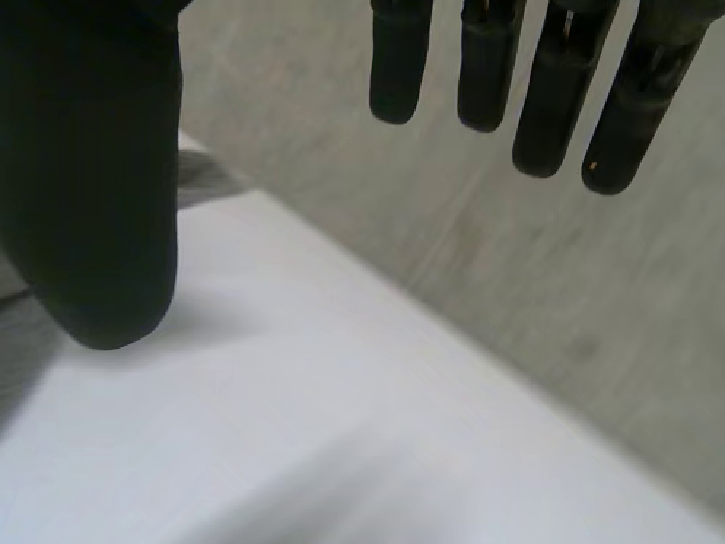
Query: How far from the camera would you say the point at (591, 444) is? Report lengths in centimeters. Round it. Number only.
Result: 59
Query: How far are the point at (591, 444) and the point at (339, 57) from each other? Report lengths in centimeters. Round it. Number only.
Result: 55
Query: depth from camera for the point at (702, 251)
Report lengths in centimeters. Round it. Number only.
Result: 56
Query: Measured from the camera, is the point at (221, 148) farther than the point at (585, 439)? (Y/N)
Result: Y
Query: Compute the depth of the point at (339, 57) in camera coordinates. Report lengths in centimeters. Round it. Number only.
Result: 74
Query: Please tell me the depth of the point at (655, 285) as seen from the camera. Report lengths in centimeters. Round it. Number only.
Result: 58
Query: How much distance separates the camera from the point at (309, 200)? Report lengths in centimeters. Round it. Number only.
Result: 78
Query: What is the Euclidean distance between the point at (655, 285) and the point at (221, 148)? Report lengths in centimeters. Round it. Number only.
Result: 61
